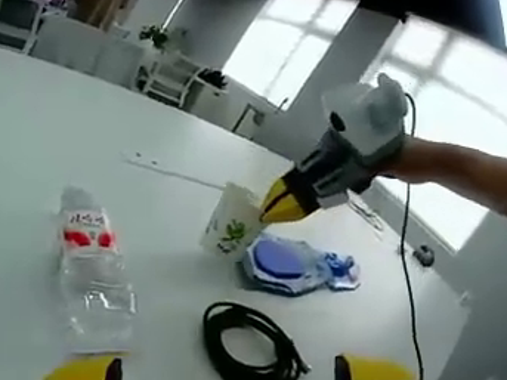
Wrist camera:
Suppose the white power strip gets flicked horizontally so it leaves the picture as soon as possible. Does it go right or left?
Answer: left
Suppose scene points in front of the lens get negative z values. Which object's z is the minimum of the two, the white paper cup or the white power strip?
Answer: the white power strip
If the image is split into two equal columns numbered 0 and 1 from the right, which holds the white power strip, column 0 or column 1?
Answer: column 1
